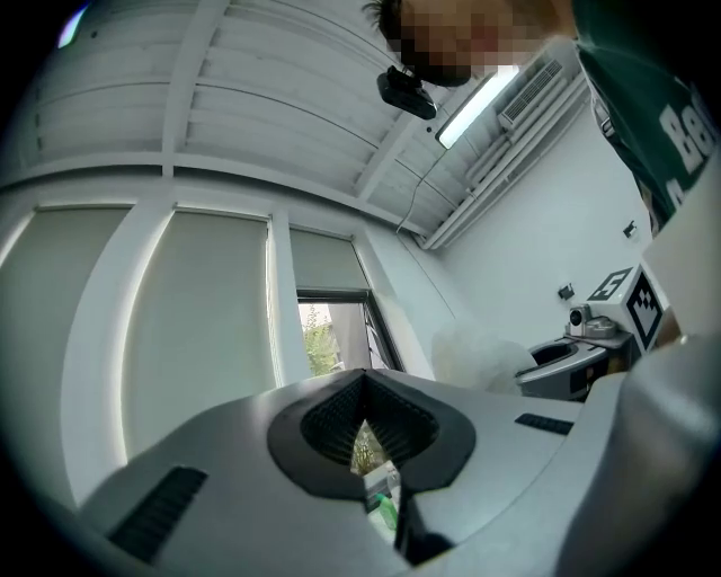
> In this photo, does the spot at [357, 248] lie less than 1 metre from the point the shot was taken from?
nope
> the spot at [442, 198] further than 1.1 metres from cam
yep
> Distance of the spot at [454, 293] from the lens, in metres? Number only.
1.99
